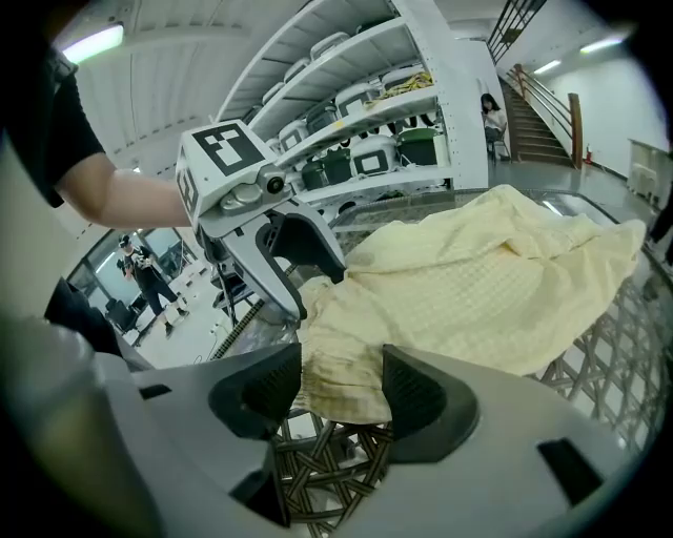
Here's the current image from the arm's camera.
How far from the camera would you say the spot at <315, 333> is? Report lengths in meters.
0.134m
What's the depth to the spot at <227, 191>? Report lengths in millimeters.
114mm
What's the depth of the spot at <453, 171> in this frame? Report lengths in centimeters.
64.7cm
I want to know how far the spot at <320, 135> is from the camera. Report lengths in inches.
33.3in
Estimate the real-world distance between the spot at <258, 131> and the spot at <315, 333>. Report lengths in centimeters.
186.9cm
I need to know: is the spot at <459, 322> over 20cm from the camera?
no
